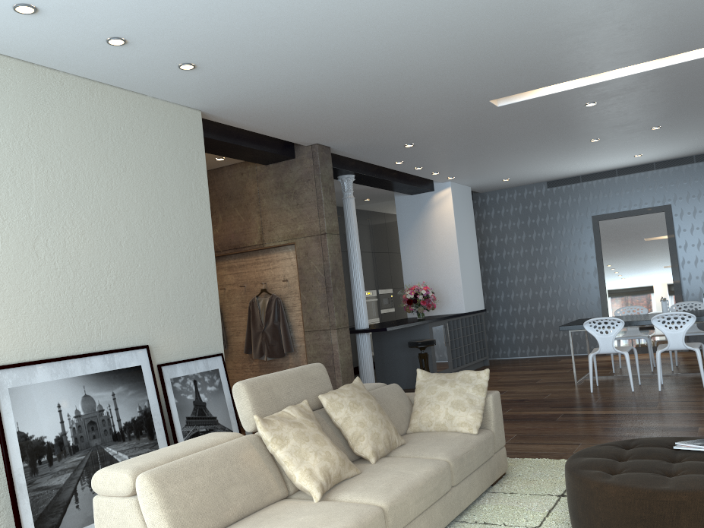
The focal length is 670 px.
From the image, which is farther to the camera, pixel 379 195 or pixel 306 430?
pixel 379 195

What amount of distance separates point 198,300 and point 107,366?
40.8 inches

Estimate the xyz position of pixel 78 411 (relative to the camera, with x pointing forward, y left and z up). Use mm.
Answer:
(4156, 1691, -911)

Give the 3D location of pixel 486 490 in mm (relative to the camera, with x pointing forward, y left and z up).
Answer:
(4244, -850, -1431)

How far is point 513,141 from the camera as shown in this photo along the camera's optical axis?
8.10 metres

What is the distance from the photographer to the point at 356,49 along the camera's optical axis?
4601mm

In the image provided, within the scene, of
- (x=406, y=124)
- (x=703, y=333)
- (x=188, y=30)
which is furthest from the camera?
(x=703, y=333)

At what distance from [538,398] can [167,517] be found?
565 centimetres

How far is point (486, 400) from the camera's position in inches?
175

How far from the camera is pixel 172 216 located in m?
5.17

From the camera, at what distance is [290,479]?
3.20 metres

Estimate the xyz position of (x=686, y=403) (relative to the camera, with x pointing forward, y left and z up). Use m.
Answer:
(6.37, -3.17, -1.32)

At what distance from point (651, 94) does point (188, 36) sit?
4656 millimetres

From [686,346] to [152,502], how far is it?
615cm

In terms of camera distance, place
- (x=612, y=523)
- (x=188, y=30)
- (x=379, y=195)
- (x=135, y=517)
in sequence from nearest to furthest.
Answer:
(x=135, y=517)
(x=612, y=523)
(x=188, y=30)
(x=379, y=195)

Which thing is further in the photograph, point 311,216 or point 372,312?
point 372,312

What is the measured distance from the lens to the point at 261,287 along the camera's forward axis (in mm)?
7654

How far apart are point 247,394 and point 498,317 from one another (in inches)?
361

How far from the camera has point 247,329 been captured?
765 cm

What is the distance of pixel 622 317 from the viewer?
8.66 m

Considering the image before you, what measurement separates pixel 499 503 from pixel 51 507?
2586mm

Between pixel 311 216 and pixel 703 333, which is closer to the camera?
pixel 311 216

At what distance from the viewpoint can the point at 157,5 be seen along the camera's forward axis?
367 centimetres
